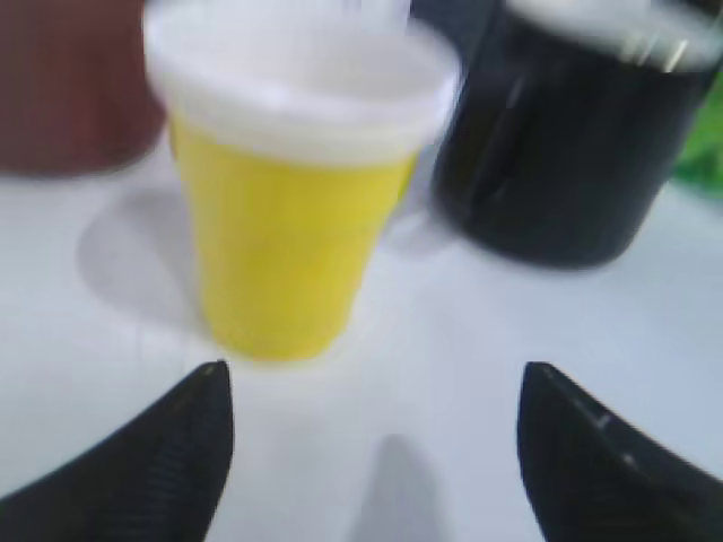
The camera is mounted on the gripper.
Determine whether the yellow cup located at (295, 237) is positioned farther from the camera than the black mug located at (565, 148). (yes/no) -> No
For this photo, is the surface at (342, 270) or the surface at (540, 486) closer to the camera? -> The surface at (540, 486)
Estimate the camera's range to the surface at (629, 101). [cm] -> Approx. 18.1 cm
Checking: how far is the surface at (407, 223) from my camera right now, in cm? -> Approx. 24.2 cm
